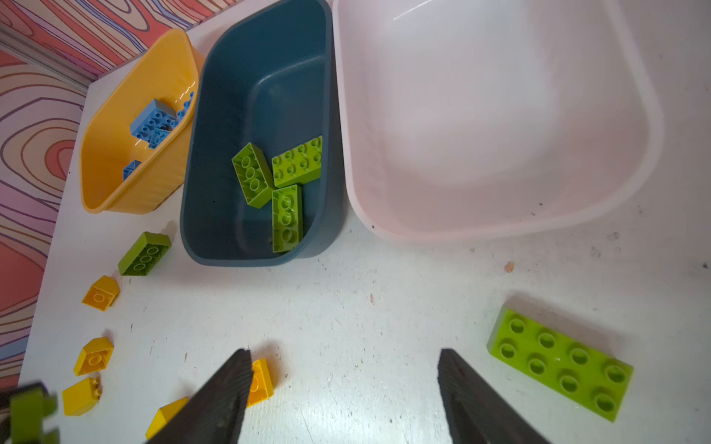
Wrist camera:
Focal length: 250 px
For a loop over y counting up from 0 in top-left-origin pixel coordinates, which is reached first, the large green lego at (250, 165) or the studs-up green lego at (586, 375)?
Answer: The large green lego.
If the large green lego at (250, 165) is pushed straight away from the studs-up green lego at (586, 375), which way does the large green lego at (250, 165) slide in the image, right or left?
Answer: Left.
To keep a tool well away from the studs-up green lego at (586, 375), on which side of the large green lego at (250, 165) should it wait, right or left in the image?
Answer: Left.
